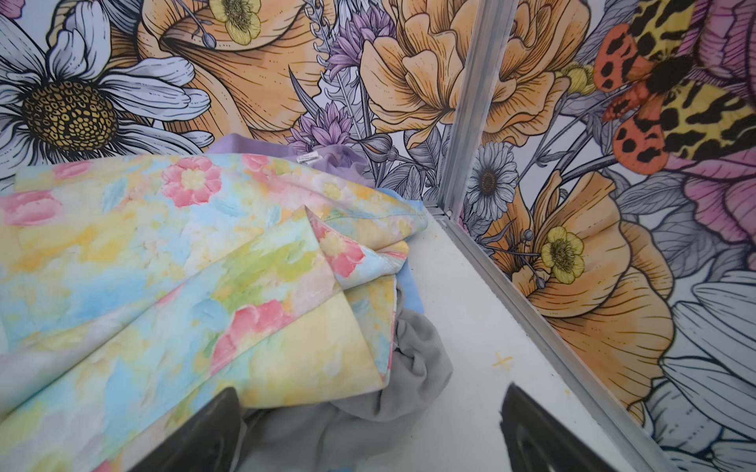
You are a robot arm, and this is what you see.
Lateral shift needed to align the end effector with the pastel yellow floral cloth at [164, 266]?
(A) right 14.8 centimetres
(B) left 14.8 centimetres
B
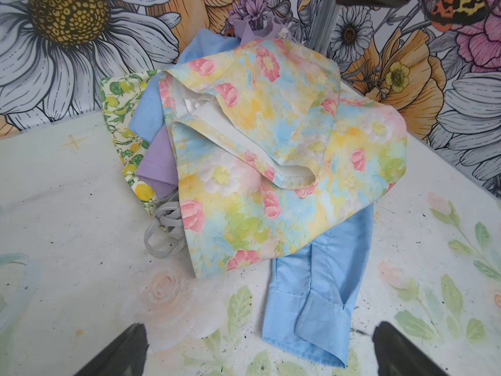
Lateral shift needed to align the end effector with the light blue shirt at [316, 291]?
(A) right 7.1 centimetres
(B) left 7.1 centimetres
A
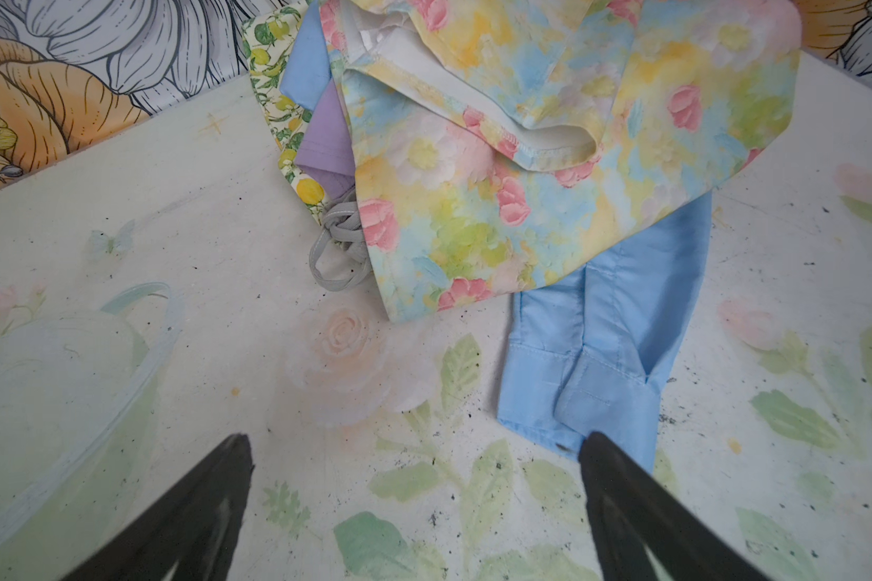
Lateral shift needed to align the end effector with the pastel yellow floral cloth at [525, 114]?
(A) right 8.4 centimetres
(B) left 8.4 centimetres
A
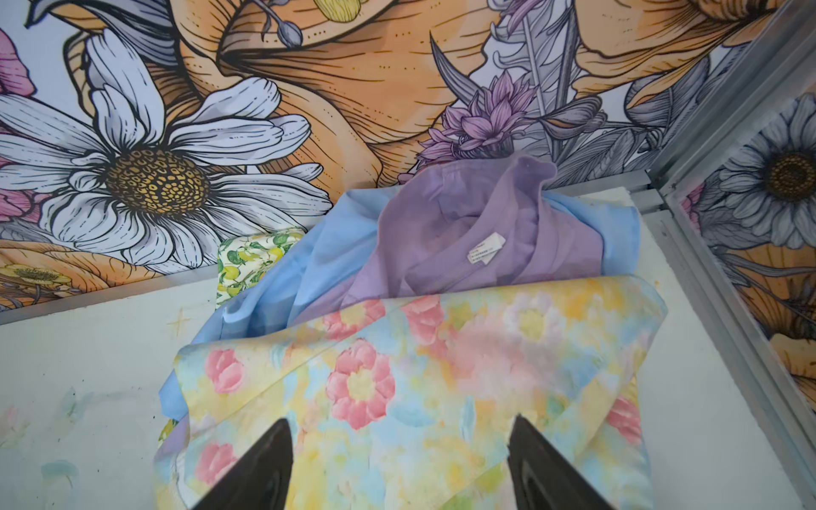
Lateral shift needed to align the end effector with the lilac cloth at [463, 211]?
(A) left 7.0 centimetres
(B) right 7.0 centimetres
B
